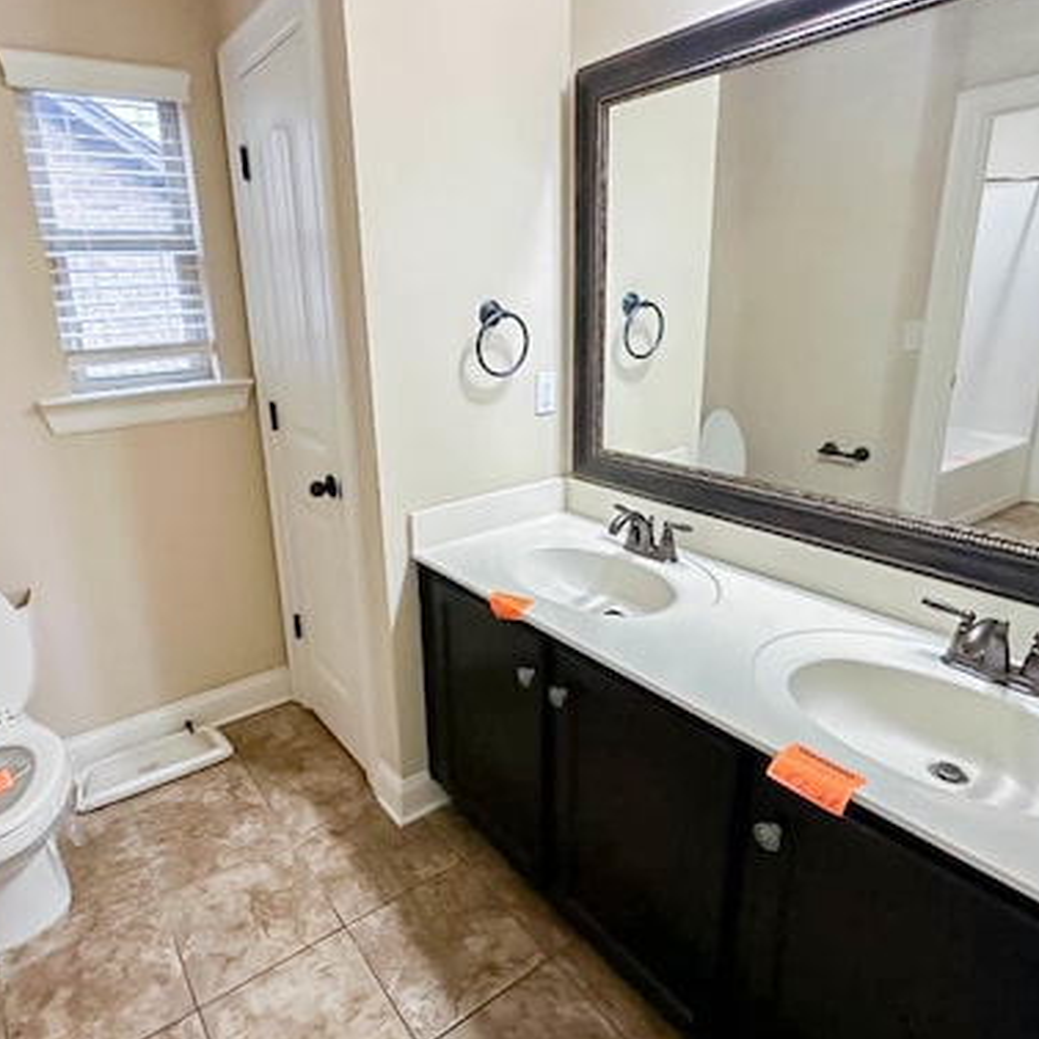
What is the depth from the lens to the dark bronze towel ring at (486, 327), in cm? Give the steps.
Edges: (498, 300), (498, 379)
Real size across the line of sight: about 20.1 cm
Apparent size = 379 - 300 = 79 px
Focal length: about 720 px
Distance = focal length * real size / apparent size = 720 * 20.1 / 79 = 183.2 cm
